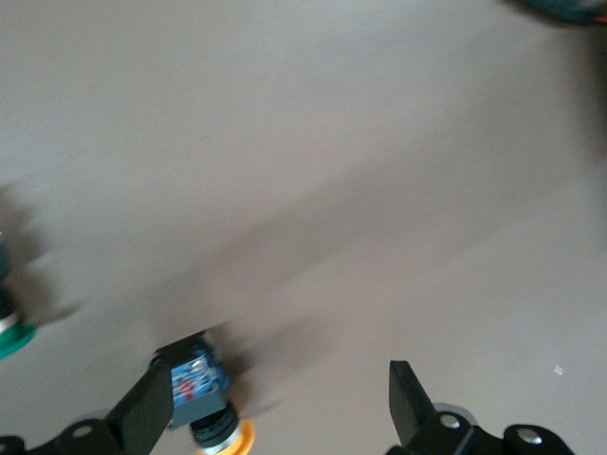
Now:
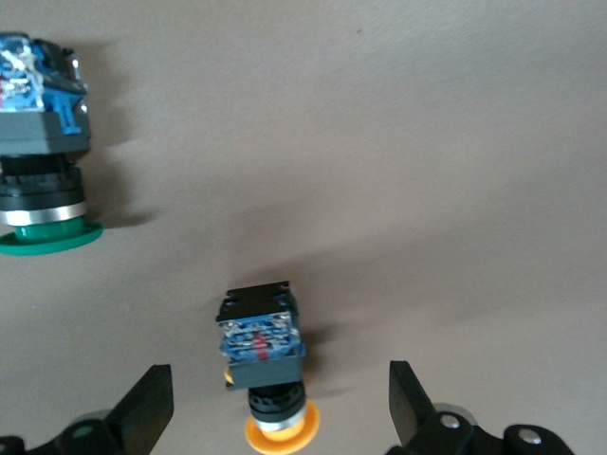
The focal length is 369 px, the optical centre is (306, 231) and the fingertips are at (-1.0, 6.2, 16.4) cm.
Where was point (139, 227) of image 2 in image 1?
[68, 318]
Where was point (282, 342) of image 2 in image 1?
[202, 382]
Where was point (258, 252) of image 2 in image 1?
[172, 314]
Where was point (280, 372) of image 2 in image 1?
[208, 405]
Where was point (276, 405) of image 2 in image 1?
[212, 432]
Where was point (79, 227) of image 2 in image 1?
[15, 334]
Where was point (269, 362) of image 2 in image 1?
[196, 400]
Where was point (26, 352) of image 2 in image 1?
out of view
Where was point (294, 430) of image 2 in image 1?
[234, 447]
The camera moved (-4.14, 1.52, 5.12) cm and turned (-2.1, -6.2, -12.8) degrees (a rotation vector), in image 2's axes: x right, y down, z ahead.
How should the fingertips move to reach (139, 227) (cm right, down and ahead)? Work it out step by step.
Same point in image 1: (68, 318)
Lens distortion: small, but there's too little parallax to triangulate reliably
Depth by eye ≈ 17.1 cm
Right of the camera = (x - centre x) · depth / focal length = (139 - 306) · 17.1 / 369 = -7.7 cm
Down from the camera = (y - centre y) · depth / focal length = (227 - 231) · 17.1 / 369 = -0.2 cm
Offset = (right, down, depth) - fingertips = (-7.7, -0.2, 17.1) - (-1.0, 6.2, 16.4) = (-6.7, -6.4, 0.7) cm
Between the fingers? no
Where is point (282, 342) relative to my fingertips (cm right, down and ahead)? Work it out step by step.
Same point in image 1: (202, 382)
Lens distortion: small
Corrected for the turn = (202, 382) rotated by (2.1, 6.2, 12.8) degrees = (217, 341)
Parallax in x = 217 - 282 = -65 px
Pixels from centre = 217 - 306 = -89 px
Depth = (focal length · move right - pixels from centre · move ahead) / parallax = (369 · (-4.14) - (-89) · 5.12) / (-65) = (-1527.66 - (-455.68)) / (-65) = -1071.98 / (-65) = 16.5 cm
Right of the camera = (x - centre x) · depth / focal length = (282 - 306) · 16.5 / 369 = -1.1 cm
Down from the camera = (y - centre y) · depth / focal length = (342 - 231) · 16.5 / 369 = 5.0 cm
Offset = (right, down, depth) - fingertips = (-1.1, 5.0, 16.5) - (-1.0, 6.2, 16.4) = (-0.1, -1.2, 0.1) cm
Between the fingers? maybe
